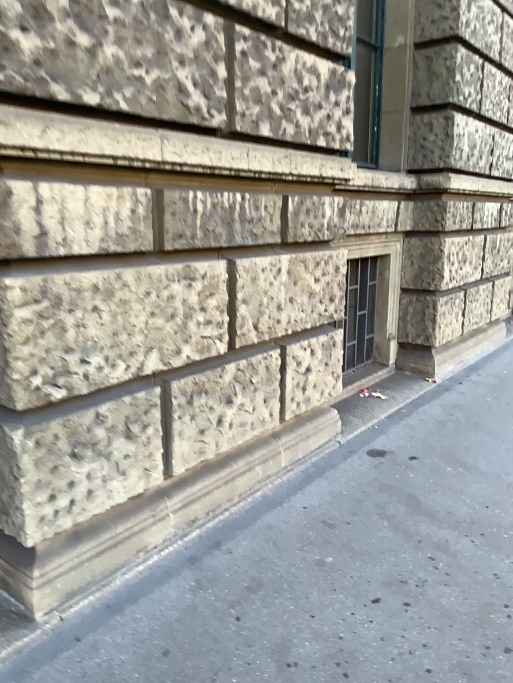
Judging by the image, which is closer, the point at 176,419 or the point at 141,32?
the point at 141,32

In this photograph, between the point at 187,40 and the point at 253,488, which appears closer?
the point at 187,40

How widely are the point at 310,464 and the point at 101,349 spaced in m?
1.68

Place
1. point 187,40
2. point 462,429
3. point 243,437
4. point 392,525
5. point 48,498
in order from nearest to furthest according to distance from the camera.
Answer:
point 48,498 < point 187,40 < point 392,525 < point 243,437 < point 462,429

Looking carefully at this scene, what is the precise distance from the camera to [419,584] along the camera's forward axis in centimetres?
232

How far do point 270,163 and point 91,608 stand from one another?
6.95 feet

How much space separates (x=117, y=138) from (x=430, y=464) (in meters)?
2.53

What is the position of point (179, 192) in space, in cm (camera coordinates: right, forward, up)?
(-32, 238, 60)

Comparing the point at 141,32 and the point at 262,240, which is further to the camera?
the point at 262,240

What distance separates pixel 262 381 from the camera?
3.03 meters

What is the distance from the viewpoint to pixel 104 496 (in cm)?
227

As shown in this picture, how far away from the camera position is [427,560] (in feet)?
8.13

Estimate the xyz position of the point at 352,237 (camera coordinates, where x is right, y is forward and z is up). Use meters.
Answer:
(0.67, 3.86, 0.66)

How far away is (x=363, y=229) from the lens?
4020 mm

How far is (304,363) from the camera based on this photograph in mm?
3318

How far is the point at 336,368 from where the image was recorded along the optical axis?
355cm

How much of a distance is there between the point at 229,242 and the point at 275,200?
1.40 feet

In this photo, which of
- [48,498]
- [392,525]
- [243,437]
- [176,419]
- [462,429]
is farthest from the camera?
[462,429]

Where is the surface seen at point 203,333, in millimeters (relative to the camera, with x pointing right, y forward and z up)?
(-243, 2619, 2)

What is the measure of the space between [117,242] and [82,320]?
33 cm

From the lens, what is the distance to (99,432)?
2.19 metres

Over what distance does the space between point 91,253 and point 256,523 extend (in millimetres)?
1514

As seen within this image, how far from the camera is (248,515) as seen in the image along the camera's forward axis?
9.21 ft
